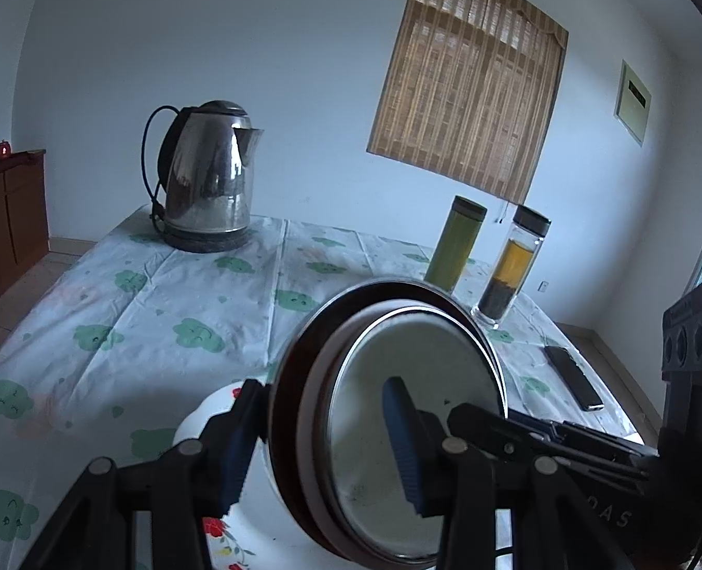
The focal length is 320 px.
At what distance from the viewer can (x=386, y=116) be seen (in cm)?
164.9

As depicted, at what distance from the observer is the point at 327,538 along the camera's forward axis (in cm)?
8.4

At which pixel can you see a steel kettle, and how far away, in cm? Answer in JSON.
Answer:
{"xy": [206, 179], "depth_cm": 45.6}

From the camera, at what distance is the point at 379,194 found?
72.78 inches

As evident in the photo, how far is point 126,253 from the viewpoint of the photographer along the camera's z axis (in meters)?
0.417

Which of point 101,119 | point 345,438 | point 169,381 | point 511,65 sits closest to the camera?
point 345,438

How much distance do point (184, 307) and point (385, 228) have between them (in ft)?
5.580

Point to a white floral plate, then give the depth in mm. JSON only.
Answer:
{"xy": [250, 532], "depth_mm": 149}

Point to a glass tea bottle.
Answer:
[510, 267]

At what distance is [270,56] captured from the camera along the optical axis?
1342 millimetres

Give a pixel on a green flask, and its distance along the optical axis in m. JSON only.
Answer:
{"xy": [453, 244], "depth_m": 0.516}

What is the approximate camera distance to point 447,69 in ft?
5.004

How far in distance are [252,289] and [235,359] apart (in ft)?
0.467

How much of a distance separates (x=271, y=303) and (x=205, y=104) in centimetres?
35.0

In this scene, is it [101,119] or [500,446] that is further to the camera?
[101,119]

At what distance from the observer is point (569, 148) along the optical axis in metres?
1.794

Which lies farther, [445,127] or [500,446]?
[445,127]

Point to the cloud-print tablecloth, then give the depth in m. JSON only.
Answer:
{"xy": [126, 324], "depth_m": 0.293}

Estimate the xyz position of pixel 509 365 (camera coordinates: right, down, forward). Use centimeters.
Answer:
(24.9, 12.1, 43.7)

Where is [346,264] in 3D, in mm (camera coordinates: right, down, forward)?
(-8, -38, 585)

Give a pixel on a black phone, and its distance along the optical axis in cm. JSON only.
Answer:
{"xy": [573, 376], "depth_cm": 45.7}

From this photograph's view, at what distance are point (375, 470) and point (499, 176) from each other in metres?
2.183

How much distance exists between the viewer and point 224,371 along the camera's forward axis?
28.8 cm
